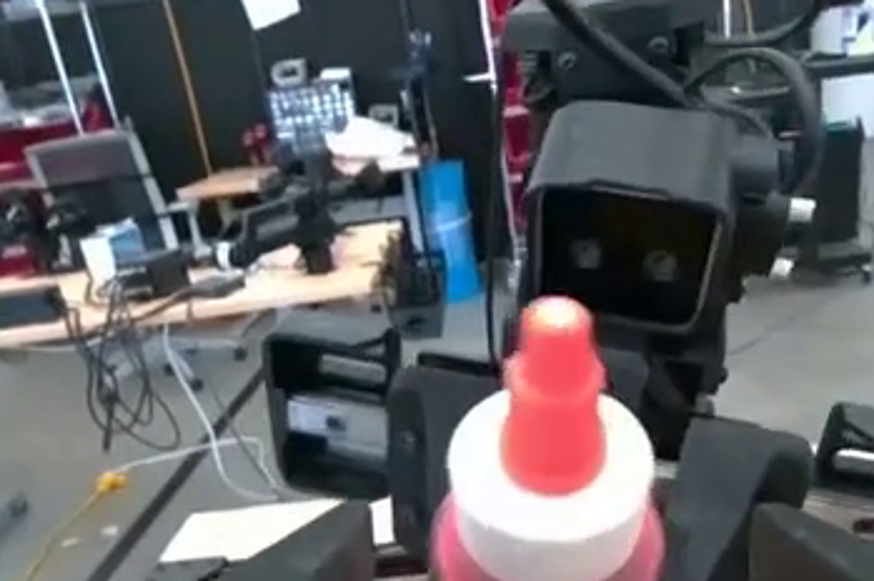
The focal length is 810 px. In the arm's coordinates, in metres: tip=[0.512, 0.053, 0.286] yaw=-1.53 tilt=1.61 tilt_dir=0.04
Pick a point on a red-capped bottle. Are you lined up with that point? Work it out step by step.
Red-capped bottle: pixel (547, 532)
Going straight down, the gripper lands at: (569, 546)
Offset right in the image ≈ -0.003 m
Offset up in the image ≈ -0.002 m
Image right, in the arm's axes = (cos(yaw), sin(yaw)) = (cos(-1.53), sin(-1.53)) = (0.041, -0.999)
Image up, in the arm's axes = (-sin(yaw), cos(yaw)) = (0.999, 0.041)
Move = offset right × image right + offset up × image up = -0.003 × (0.041, -0.999) + (-0.002) × (0.999, 0.041) = (-0.002, 0.003) m
Goal = tip + move = (0.512, 0.053) + (-0.002, 0.003) = (0.510, 0.056) m
Distance to move = √((-0.002)² + 0.003²) = 0.004 m
Lined up (within 0.02 m)? 0.004 < 0.02, so yes
